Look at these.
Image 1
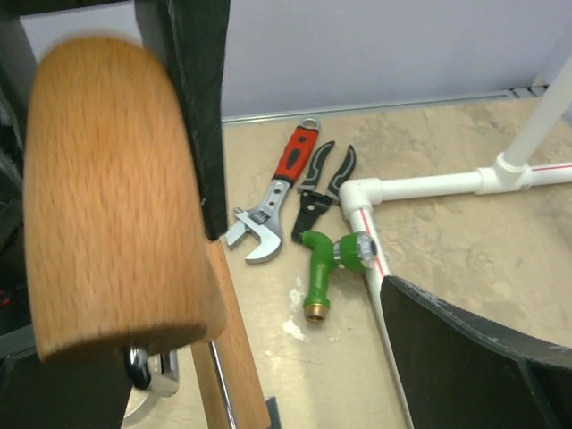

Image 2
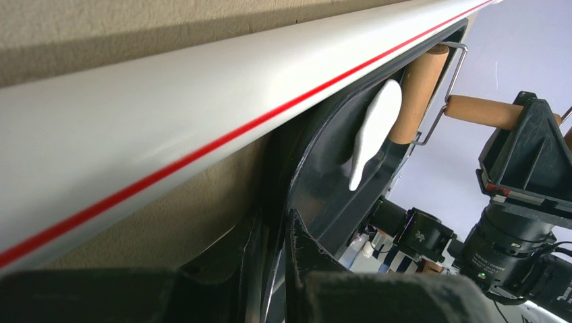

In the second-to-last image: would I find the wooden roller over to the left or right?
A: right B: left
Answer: B
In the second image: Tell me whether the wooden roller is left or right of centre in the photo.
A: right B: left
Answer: A
